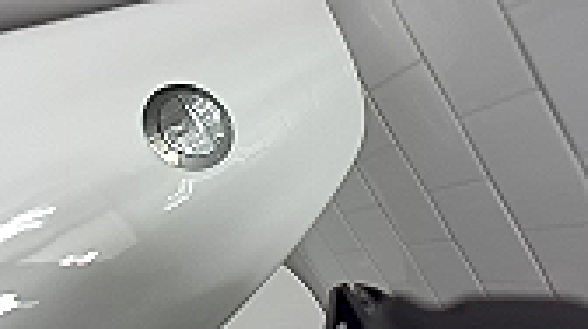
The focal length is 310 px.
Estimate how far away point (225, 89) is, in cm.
22.3
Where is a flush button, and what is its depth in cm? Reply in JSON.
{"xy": [187, 124], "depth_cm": 20.0}
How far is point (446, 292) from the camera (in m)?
0.467
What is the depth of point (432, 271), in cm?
46.5
